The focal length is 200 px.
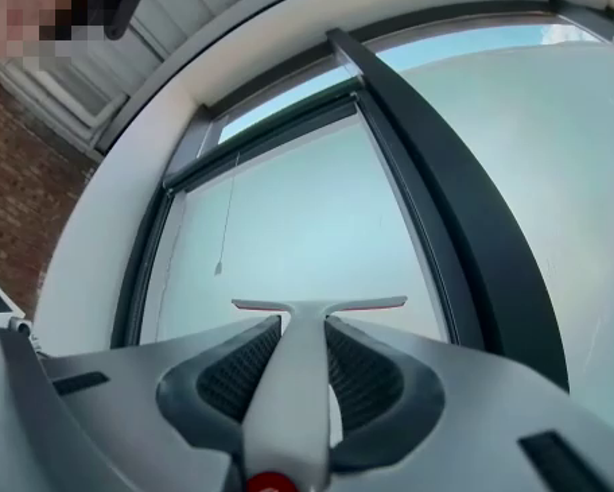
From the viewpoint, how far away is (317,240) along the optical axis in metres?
0.44

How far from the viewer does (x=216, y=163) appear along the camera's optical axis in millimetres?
628

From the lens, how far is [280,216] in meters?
0.52

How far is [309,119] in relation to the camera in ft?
1.65

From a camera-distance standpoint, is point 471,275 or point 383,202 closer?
point 471,275

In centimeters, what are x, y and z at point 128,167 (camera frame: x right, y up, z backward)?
(-72.8, 29.4, -62.6)

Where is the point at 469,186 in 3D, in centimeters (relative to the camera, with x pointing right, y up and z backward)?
(22.5, 7.5, -23.1)

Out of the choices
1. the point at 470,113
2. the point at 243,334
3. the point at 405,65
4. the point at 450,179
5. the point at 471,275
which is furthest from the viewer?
the point at 405,65

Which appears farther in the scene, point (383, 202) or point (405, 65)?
point (405, 65)

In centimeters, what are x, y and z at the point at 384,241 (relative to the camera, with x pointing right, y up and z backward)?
(14.7, 0.6, -37.6)

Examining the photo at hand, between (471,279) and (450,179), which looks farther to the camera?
(450,179)

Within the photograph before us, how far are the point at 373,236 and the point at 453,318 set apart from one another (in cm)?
20.6

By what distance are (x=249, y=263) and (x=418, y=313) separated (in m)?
0.38

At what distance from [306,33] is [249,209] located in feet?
3.41

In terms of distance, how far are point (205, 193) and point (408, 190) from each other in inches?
28.91

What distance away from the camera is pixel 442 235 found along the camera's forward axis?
25.7 centimetres

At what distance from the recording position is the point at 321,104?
1.590ft

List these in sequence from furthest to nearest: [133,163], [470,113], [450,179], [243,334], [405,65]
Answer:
[133,163] > [405,65] > [470,113] > [450,179] > [243,334]

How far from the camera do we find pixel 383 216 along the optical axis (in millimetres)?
395

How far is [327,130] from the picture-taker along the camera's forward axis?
569 mm

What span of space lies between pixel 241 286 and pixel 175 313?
276mm

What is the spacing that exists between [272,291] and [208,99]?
131.7 centimetres

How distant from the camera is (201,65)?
83.1 centimetres
